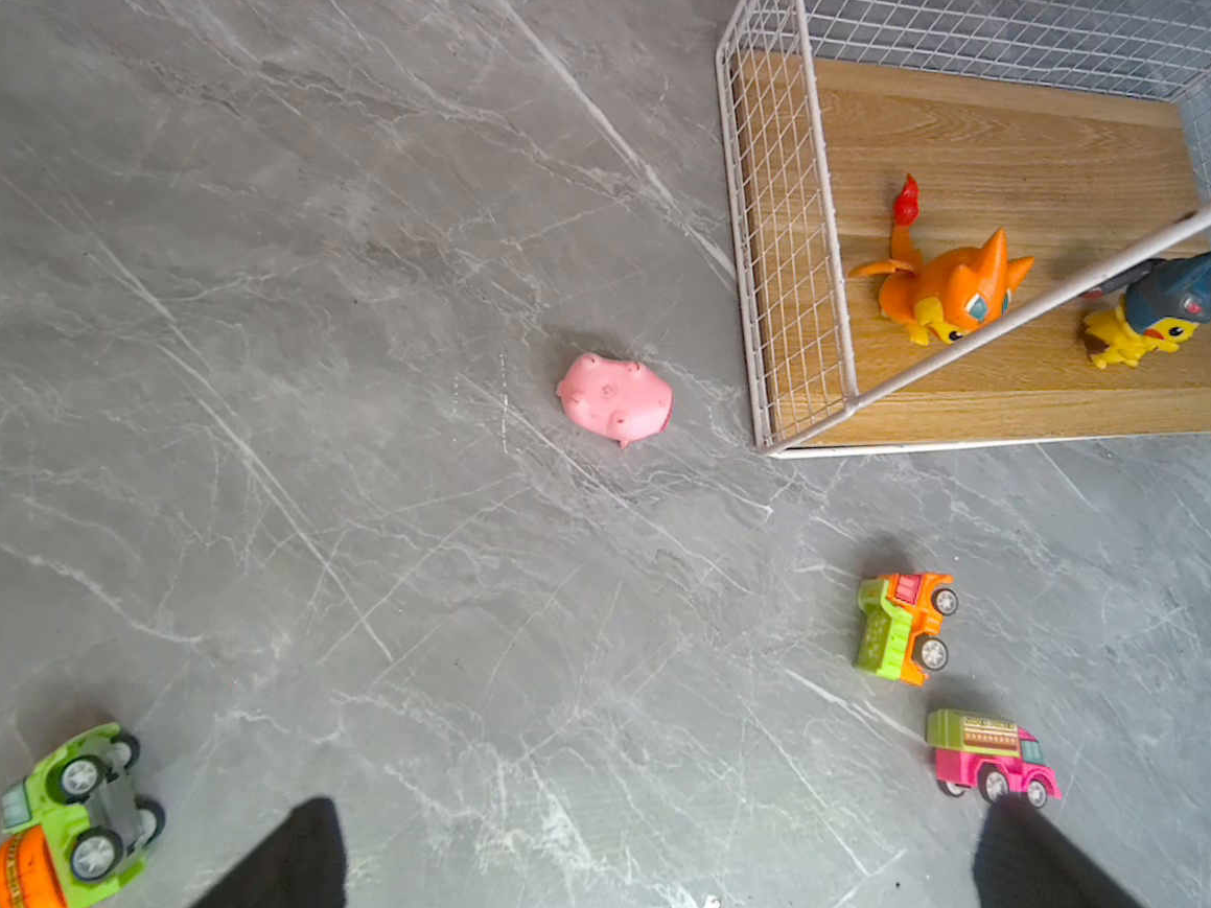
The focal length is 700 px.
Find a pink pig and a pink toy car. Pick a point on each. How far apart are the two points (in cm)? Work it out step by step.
Pink pig: pixel (611, 394), depth: about 28.5 cm
Pink toy car: pixel (987, 751), depth: about 30.1 cm
Offset across the image: about 21.4 cm
Depth offset = 30.1 - 28.5 = 1.6 cm
Distance = sqrt(offset across the image^2 + depth offset^2) = sqrt(21.4^2 + 1.6^2) = 21.5 cm
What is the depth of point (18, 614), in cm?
24.2
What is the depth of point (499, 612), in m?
0.28
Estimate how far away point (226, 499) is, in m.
0.27
